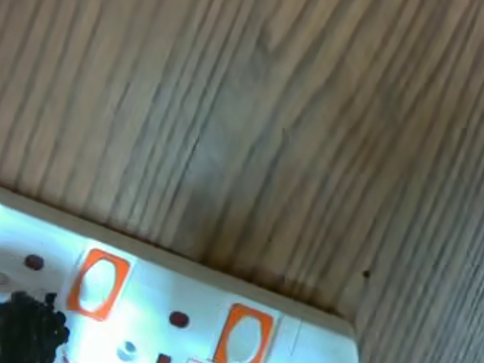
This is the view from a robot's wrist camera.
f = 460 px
Check whether the white power strip lies right of the TCP. Answer yes or no. No.
Tell me how much farther the gripper must advance to line up with the white power strip. I need it in meters. 0.044 m.
